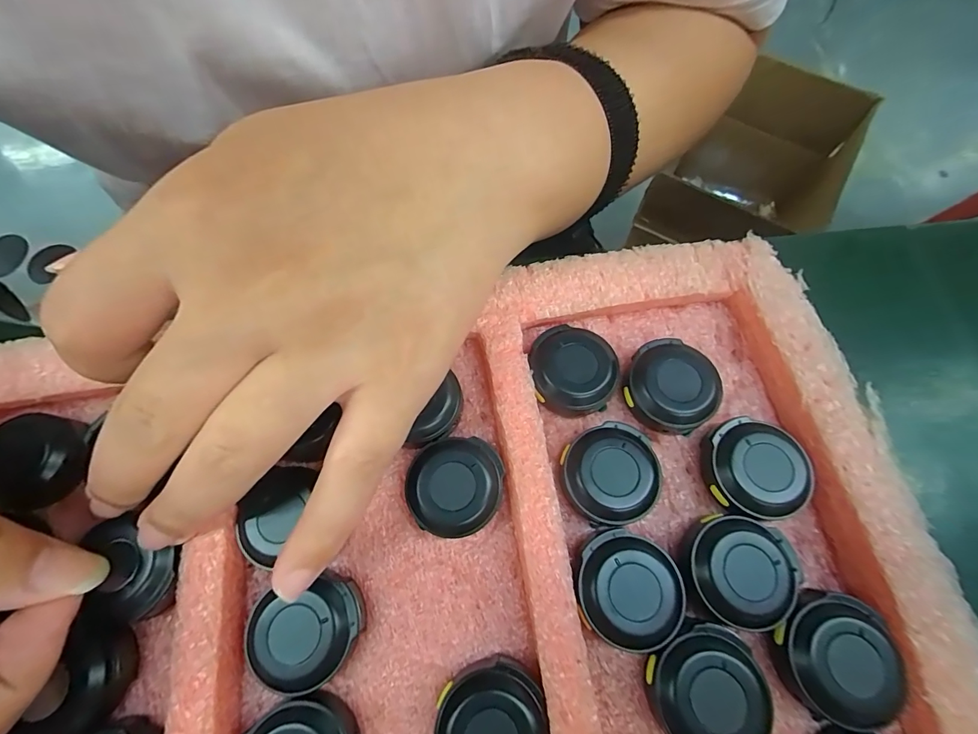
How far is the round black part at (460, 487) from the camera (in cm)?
13.6
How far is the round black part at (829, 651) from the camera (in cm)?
11.5
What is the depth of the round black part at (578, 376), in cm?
14.8
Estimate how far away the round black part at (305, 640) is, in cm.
12.2
